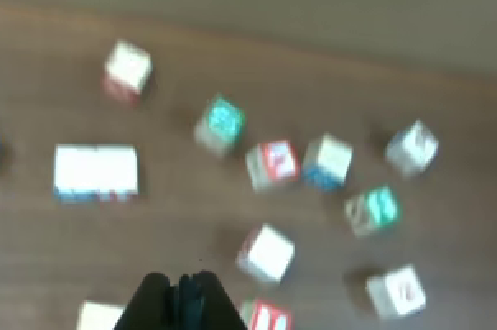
[request] will need to grip the pale wooden cube at (397, 291), how wide is it
Measure in millimeters.
[reply] About 39mm across.
[request] Estimate how far from the lens the pale wooden cube at (397, 291) is. Measure in millimeters.
[reply] Somewhere near 421mm.
